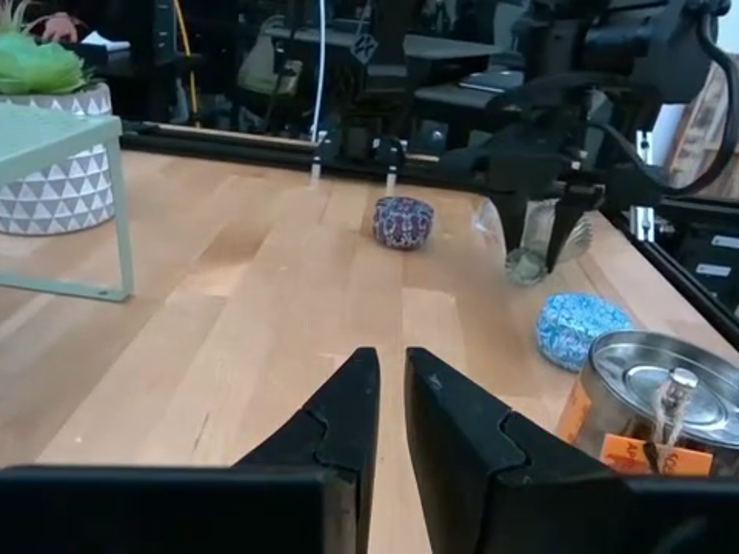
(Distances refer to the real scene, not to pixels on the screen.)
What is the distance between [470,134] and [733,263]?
578mm

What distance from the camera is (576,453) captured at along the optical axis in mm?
64

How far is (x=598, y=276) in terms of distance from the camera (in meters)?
0.54

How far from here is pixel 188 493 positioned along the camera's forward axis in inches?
1.34

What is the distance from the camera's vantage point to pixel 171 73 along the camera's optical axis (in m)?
2.28

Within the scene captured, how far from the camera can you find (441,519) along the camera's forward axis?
79mm

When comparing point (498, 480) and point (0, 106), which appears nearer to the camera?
point (498, 480)

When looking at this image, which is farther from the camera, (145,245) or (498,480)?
(145,245)

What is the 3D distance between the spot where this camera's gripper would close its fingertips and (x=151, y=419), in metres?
0.23

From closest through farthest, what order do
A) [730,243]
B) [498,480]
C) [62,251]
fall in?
[498,480] → [62,251] → [730,243]

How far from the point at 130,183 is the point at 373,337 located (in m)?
0.42

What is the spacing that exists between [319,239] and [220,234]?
4.07 inches

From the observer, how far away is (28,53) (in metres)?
0.42

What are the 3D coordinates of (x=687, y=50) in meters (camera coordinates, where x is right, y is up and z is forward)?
(0.212, 0.152, 0.345)

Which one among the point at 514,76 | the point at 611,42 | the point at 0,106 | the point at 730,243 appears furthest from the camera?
the point at 514,76

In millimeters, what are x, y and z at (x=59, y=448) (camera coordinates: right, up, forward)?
(-167, -93, 257)

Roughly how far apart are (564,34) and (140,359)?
397 millimetres

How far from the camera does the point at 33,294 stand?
0.38m

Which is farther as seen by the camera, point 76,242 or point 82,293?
point 76,242

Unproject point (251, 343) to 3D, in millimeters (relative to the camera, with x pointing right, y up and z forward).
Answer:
(-86, -49, 359)

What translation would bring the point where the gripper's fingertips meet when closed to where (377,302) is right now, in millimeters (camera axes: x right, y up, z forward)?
(3, -2, 323)

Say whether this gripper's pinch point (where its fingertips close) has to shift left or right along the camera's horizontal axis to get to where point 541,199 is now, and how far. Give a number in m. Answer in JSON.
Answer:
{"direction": "right", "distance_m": 0.135}

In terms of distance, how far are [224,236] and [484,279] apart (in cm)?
26.8

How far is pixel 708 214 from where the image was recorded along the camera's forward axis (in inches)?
29.16

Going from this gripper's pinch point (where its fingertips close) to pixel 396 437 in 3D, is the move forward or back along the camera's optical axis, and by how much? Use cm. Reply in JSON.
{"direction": "forward", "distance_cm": 19.0}

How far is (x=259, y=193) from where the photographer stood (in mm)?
638

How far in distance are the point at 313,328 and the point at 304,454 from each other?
32.9cm
